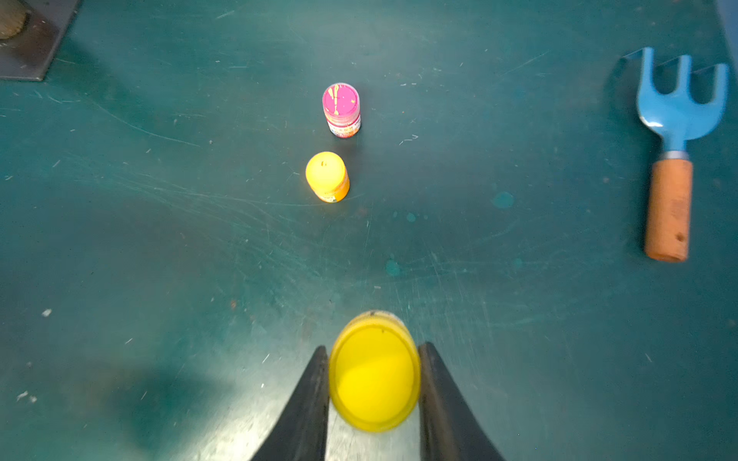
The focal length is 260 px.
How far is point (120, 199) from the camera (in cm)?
25.3
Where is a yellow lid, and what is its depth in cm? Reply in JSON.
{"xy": [375, 360], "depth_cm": 8.8}
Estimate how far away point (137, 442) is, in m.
0.202
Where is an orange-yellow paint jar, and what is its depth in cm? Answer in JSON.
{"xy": [326, 173], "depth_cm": 22.0}
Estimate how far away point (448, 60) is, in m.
0.289
